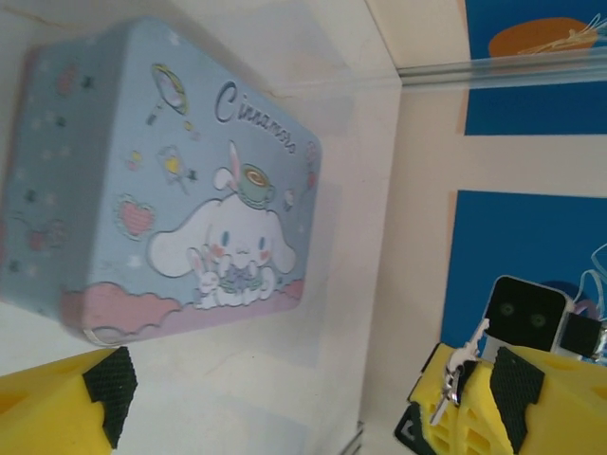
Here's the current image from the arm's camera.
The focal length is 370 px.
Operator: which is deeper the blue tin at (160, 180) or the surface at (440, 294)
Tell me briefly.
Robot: Farther: the surface at (440, 294)
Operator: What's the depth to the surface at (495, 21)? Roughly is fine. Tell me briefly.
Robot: Looks like 24 in.
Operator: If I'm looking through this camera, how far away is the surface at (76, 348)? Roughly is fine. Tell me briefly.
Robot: Approximately 8 in.
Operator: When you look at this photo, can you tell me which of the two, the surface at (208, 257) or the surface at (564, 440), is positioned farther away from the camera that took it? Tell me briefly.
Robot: the surface at (208, 257)
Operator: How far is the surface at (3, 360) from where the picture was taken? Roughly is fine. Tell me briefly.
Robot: About 7 in.
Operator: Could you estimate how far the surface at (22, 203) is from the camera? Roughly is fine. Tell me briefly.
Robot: About 6 in.
